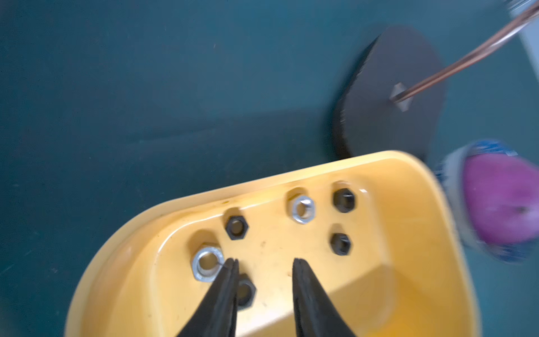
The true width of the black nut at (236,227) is 1.9 centimeters.
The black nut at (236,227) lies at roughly 15.8 centimeters from the camera.
